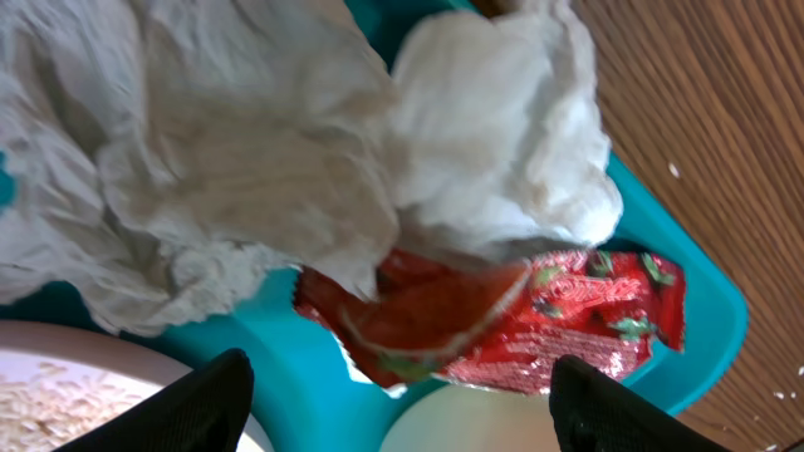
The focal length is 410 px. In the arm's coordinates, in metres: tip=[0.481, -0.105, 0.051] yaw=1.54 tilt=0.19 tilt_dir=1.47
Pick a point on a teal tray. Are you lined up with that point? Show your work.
Teal tray: at (322, 413)
Where the gripper would land: (390, 336)
Error right in the picture ≈ -0.022 m
Error up in the picture ≈ -0.075 m
Picture right, in the arm's axes = (cos(yaw), sin(yaw)) = (cos(1.54), sin(1.54)) = (0.031, 1.000)
Picture up, in the arm's axes = (-sin(yaw), cos(yaw)) = (-1.000, 0.031)
Move = error right × picture right + error up × picture up = -0.022 × (0.031, 1.000) + (-0.075) × (-1.000, 0.031) = (0.074, -0.024) m
Target = tip + move = (0.481, -0.105) + (0.074, -0.024) = (0.555, -0.129) m
Distance to move = √(0.074² + (-0.024)²) = 0.078 m
Lined up (within 0.02 m)? 0.078 ≥ 0.02, so no
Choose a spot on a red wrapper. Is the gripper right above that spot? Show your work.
Red wrapper: at (467, 328)
Where the gripper would land: (390, 336)
Error right in the picture ≈ 0.022 m
Error up in the picture ≈ -0.002 m
Picture right, in the arm's axes = (cos(yaw), sin(yaw)) = (cos(1.54), sin(1.54)) = (0.031, 1.000)
Picture up, in the arm's axes = (-sin(yaw), cos(yaw)) = (-1.000, 0.031)
Move = error right × picture right + error up × picture up = 0.022 × (0.031, 1.000) + (-0.002) × (-1.000, 0.031) = (0.003, 0.022) m
Target = tip + move = (0.481, -0.105) + (0.003, 0.022) = (0.484, -0.083) m
Distance to move = √(0.003² + 0.022²) = 0.022 m
Lined up (within 0.02 m)? 0.022 ≥ 0.02, so no
